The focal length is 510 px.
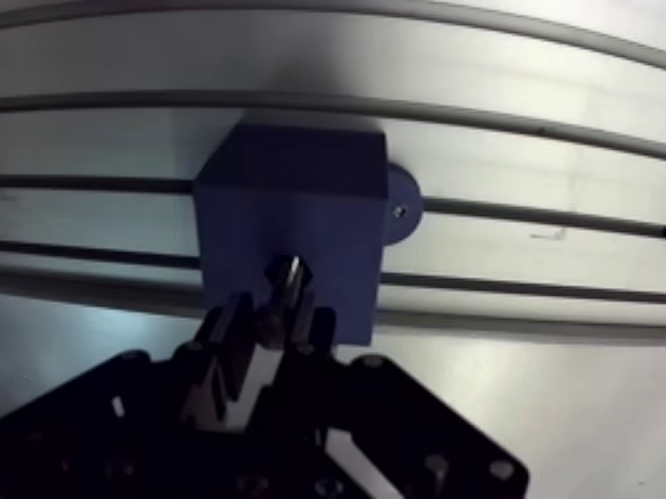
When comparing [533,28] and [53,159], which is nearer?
[533,28]

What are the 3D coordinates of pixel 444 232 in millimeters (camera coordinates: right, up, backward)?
(60, 9, -271)

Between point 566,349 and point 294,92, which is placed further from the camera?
point 566,349

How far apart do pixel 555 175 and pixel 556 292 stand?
3.22 inches

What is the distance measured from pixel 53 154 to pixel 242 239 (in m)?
0.15

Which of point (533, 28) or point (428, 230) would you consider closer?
point (533, 28)

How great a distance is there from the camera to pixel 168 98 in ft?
0.80

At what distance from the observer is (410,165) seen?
25.1 cm

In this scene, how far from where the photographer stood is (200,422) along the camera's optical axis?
0.382 ft

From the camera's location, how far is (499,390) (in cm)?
32.4

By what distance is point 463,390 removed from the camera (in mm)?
325

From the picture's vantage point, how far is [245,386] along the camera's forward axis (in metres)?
0.33

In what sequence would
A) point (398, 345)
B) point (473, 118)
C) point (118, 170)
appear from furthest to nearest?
1. point (398, 345)
2. point (118, 170)
3. point (473, 118)

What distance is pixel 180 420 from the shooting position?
103 millimetres

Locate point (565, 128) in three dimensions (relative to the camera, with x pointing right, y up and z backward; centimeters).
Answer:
(12.0, 6.4, -23.9)

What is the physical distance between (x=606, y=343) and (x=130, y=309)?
308mm

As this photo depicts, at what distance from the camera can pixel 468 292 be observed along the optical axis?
293mm

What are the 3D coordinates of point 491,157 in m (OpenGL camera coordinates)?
(0.079, 0.047, -0.245)

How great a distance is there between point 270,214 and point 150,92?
0.365 feet

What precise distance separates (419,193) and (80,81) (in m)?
0.19

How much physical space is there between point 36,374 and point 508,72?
15.54 inches

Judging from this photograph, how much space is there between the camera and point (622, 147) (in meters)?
0.24

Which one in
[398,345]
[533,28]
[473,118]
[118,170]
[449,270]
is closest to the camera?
[533,28]
